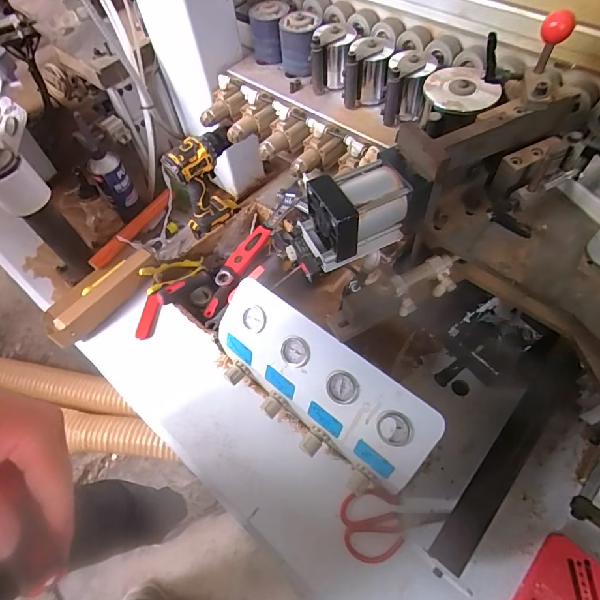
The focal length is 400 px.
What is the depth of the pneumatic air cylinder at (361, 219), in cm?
48.0
